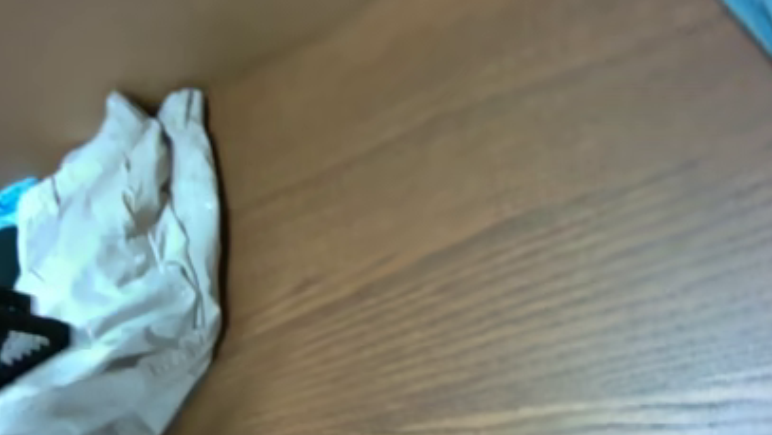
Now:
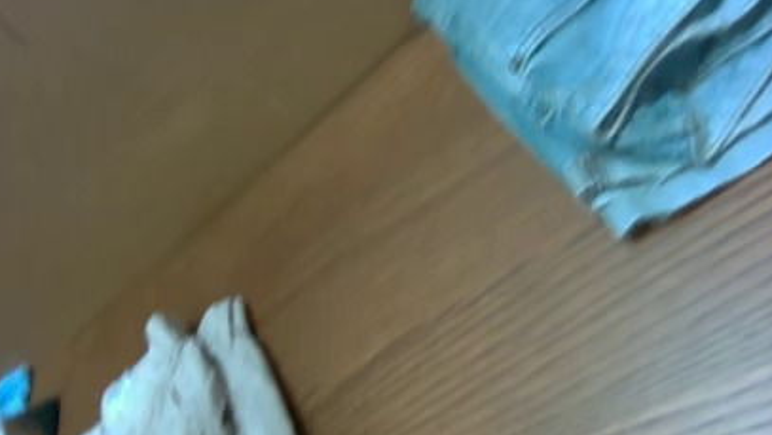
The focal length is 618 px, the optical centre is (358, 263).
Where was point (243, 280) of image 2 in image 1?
[319, 118]
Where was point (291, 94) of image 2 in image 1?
out of view
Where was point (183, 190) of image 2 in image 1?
[267, 0]
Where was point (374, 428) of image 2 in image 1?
[462, 309]
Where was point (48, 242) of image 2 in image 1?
[99, 25]
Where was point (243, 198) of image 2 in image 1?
[333, 27]
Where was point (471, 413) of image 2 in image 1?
[593, 314]
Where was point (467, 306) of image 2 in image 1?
[612, 194]
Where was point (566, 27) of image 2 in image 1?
out of view
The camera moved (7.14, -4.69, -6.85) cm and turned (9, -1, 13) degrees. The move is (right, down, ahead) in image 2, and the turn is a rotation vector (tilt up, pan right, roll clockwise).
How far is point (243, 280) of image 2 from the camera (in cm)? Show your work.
In image 1: (319, 118)
Lens distortion: small
With the camera's turn undone = (319, 118) rotated by (-9, 1, -13) degrees = (310, 228)
Parallax in x = 310 − 243 = 67 px
Pixels from centre = 310 − 358 = -48 px
Depth = (focal length × move right − pixels from centre × move ahead) / parallax = (618 × 7.14 − (-48) × (-6.85)) / 67 = (4412.52 − 328.8) / 67 = 4083.72 / 67 = 61.0 cm
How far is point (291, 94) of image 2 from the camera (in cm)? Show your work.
In image 1: out of view, so can't triangulate
Estimated depth ≈ 57.6 cm
